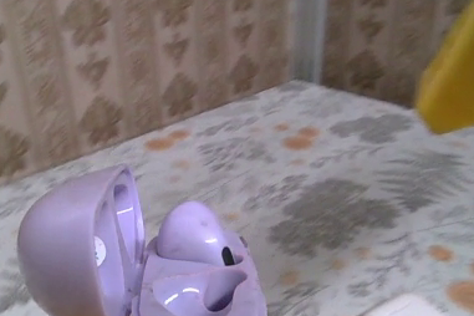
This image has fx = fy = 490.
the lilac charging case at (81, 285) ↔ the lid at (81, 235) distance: 0.007 m
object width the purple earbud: 0.012 m
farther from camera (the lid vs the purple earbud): the purple earbud
